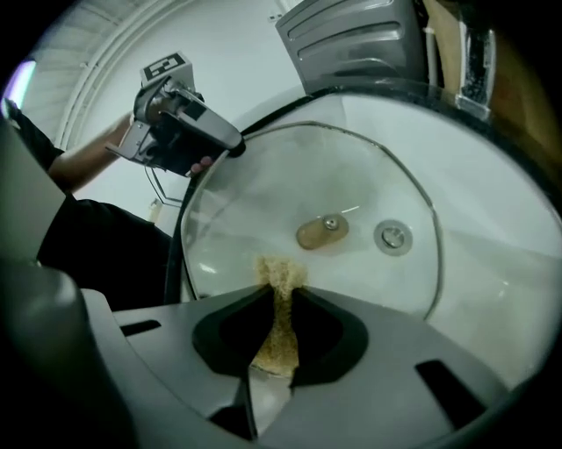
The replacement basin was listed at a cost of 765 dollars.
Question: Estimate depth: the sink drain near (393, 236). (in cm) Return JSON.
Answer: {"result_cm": 16}

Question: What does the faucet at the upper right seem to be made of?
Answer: It seems to be made of shiny metal.

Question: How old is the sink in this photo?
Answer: The photo can't show how old the sink is.

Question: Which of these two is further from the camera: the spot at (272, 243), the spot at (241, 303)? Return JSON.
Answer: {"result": "spot at (272, 243)"}

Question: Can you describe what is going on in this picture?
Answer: A gripper holds a yellowish, sponge-like piece over a white sink, while a person on the left holds another gripper device marked with a black-and-white square tag.

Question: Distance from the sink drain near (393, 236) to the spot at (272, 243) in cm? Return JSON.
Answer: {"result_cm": 18}

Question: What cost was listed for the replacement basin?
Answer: 765 dollars

